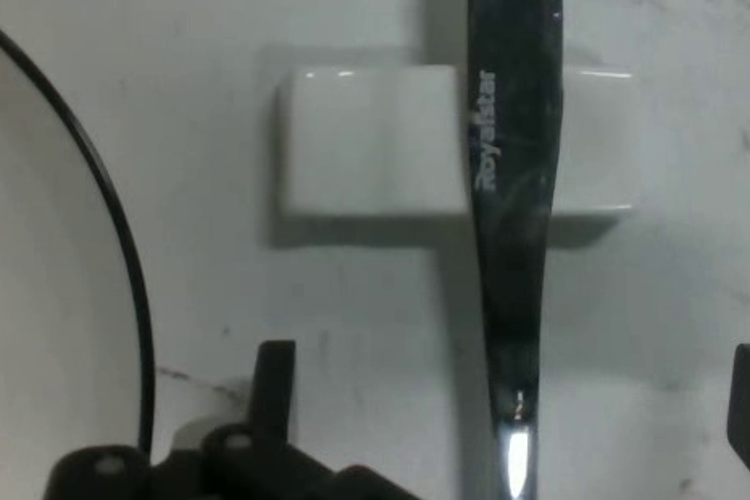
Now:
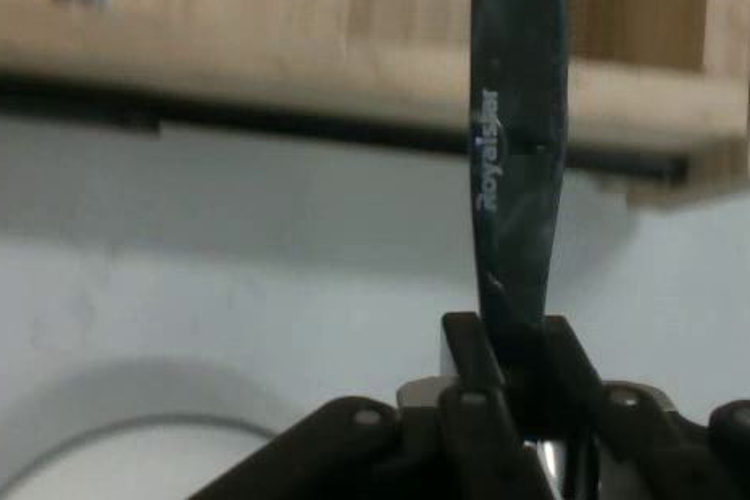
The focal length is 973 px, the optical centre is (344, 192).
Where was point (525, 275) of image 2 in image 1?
moved
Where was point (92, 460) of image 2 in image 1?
out of view
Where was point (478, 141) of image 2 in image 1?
moved
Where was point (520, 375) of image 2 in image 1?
moved
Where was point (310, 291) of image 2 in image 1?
out of view
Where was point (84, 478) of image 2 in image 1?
out of view
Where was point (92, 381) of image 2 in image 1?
out of view
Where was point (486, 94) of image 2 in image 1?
moved
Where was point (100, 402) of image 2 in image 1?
out of view
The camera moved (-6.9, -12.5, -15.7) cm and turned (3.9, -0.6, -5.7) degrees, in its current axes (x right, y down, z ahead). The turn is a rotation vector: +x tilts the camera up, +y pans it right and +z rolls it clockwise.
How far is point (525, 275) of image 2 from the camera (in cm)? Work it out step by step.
In image 1: it moved, so can't triangulate
Estimated depth ≈ 17.3 cm
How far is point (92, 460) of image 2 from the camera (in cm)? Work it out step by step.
In image 1: out of view, so can't triangulate
Estimated depth ≈ 35.1 cm
